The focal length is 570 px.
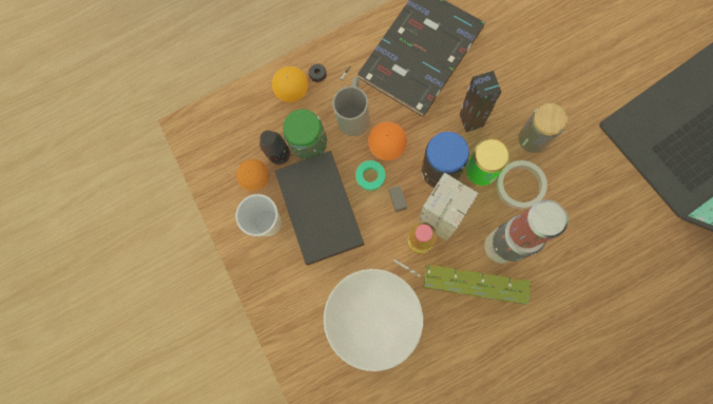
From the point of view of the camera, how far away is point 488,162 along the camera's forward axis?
1.050 m

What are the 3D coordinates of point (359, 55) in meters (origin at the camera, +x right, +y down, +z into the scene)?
(0.006, -0.322, 1.236)

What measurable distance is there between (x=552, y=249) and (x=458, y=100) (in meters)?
0.359

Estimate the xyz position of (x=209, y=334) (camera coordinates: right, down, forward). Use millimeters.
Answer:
(-477, 430, 1842)

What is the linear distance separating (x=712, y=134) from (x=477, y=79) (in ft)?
1.722

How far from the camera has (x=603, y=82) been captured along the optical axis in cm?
119.2

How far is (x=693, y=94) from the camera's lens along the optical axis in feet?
3.817

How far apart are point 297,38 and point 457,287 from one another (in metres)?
1.257

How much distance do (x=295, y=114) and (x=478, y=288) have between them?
1.593 feet

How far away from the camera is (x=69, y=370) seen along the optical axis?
1847mm

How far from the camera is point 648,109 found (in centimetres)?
116.3

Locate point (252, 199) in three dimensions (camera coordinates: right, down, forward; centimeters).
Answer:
(-20.2, -0.4, 110.0)

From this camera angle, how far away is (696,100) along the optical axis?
3.808ft

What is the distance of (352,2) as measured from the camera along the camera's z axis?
6.664 feet

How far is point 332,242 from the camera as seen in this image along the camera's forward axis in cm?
112.8

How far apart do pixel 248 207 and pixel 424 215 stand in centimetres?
34.6

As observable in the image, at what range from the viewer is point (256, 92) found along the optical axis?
1234 millimetres
